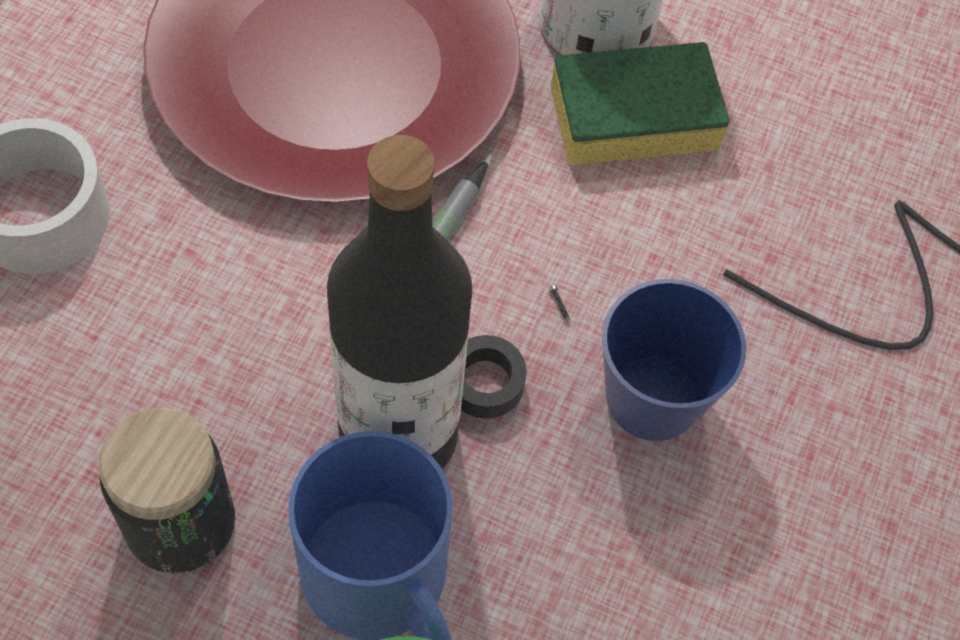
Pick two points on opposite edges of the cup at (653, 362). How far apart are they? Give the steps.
Real size ≈ 9.8 cm
Opposite edges: (609, 408), (719, 297)
Size in pixels = √((719 − 609)² + (408 − 297)²) = 156 px
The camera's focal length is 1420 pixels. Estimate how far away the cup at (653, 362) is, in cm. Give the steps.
Distance from the camera = focal length × real size ÷ size in pixels = 1420 × 9.8 ÷ 156 = 89.2 cm
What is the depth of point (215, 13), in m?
1.041
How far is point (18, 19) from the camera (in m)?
1.040
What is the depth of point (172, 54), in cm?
101.1
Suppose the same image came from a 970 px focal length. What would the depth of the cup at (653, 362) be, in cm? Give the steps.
Distance from the camera = focal length × real size ÷ size in pixels = 970 × 9.8 ÷ 156 = 60.9 cm
